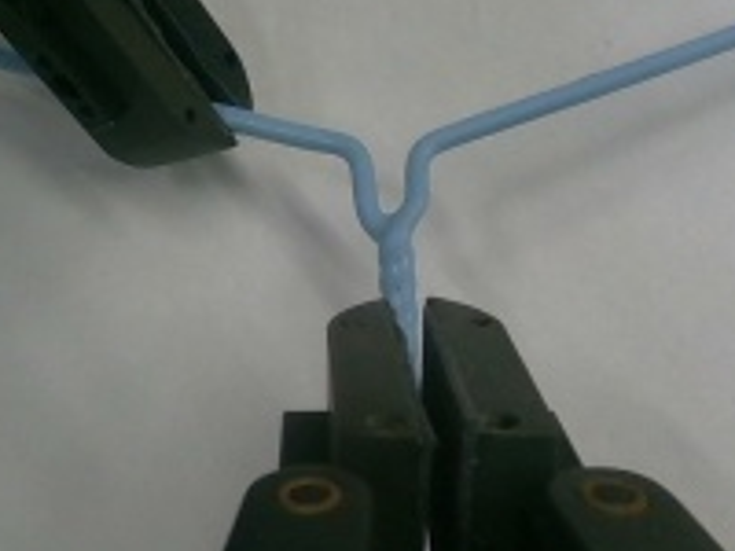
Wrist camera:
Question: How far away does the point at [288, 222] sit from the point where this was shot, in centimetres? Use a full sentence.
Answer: The z-distance from the camera to the point at [288, 222] is 16.2 cm.

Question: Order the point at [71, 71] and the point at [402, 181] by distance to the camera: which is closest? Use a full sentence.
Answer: Of the point at [71, 71] and the point at [402, 181], the lower depth value goes to the point at [71, 71].

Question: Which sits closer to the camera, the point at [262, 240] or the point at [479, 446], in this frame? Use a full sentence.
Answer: Between the point at [262, 240] and the point at [479, 446], the one more in the foreground is the point at [479, 446].

